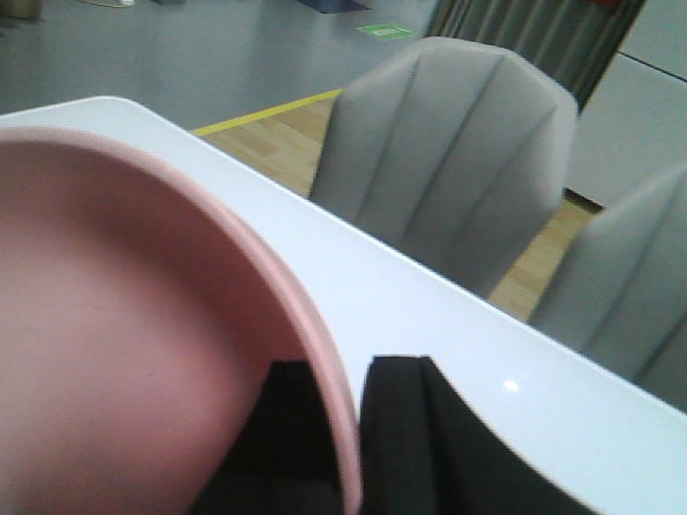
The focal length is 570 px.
(1) What is the depth value of the spot at pixel (243, 120)? Give it in centimeters. Round it.
Solution: 278 cm
(2) depth of the spot at pixel (663, 105)
Give it in centimeters. Round it.
Solution: 263 cm
(3) What distance separates the spot at pixel (66, 106) from the camera? Give it in centimeters. Round it.
Solution: 79 cm
(4) The spot at pixel (369, 149) closer than the spot at pixel (434, 333)? Return a boolean.
Solution: false
(5) From where the camera is, is the spot at pixel (385, 234) the more distant one compared to the spot at pixel (395, 365)? Return a boolean.
Solution: true
(6) Say how far the spot at pixel (395, 365) is from the spot at pixel (66, 106). Give it in centimeters. Round it.
Solution: 81 cm
